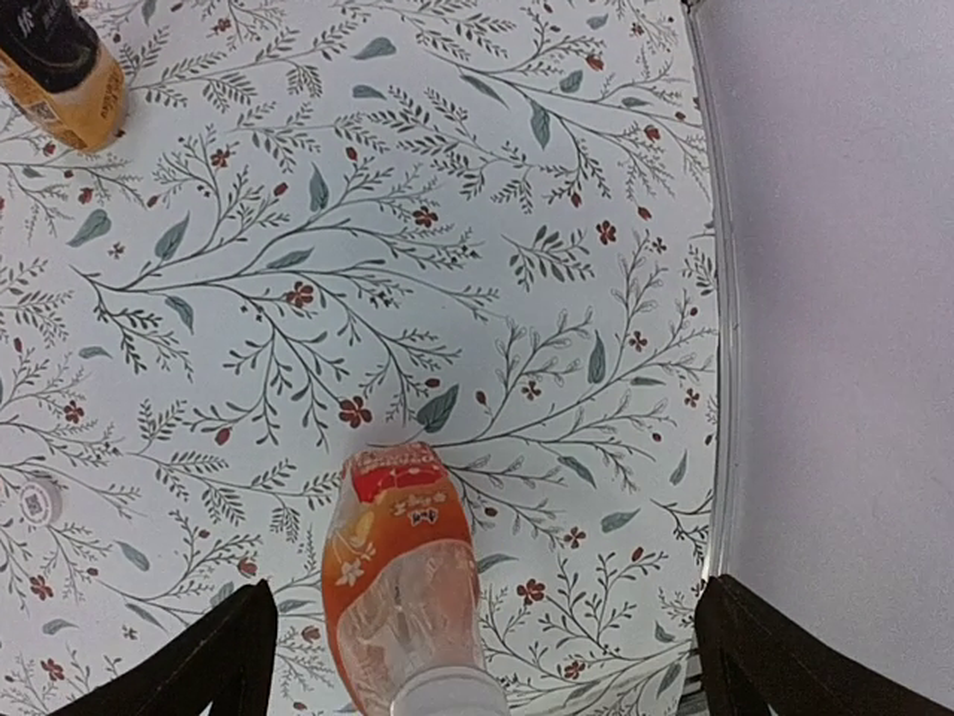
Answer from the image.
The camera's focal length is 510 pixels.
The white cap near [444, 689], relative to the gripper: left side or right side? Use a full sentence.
Aligning the TCP with the white cap near [444, 689] requires a shift to the left.

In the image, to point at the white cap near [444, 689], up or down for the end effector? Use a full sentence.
In the camera picture, the vertical way to aim at the white cap near [444, 689] is down.

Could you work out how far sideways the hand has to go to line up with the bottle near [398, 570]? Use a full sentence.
The side-to-side move that centers the gripper on the bottle near [398, 570] is 1.0 inches left.

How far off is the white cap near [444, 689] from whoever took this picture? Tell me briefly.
The depth of the white cap near [444, 689] is 4.6 inches.

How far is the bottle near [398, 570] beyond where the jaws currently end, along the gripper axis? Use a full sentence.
Moving straight along its axis, the tool tip reaches the level of the bottle near [398, 570] after 1.7 inches.

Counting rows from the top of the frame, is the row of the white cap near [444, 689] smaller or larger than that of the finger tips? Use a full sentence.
The row number is larger for the white cap near [444, 689].

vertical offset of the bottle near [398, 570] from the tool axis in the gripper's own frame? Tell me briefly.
You'd move 1.5 inches down.

